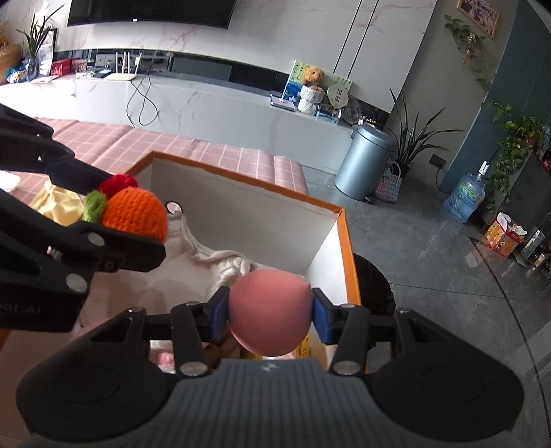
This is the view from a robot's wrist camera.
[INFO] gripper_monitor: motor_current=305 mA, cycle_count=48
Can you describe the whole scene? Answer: A black gripper holds a round pink object over an open cardboard box with soft-looking items inside. Behind the box are a pale striped surface, a white-topped table and a grey bin. Green plants and a large clear bluish bottle stand further back on a grey floor.
Say which is nearer to the lens: the grey bin @ (367, 160) or the point @ (348, 248). Answer: The point @ (348, 248).
Depth of the surface at (346, 140) from the viewer (centimetres)? Round it. Answer: About 149cm.
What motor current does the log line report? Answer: 305 mA
What's the front-to-back distance from the fruit @ (136, 213) to the point @ (56, 204), relative to the camera (centimetres)? Round it. Answer: About 15cm.
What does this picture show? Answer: It shows a black gripper holding a pink ball-like object above an open cardboard box in a room with plants and a grey bin.
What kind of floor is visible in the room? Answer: A smooth grey floor
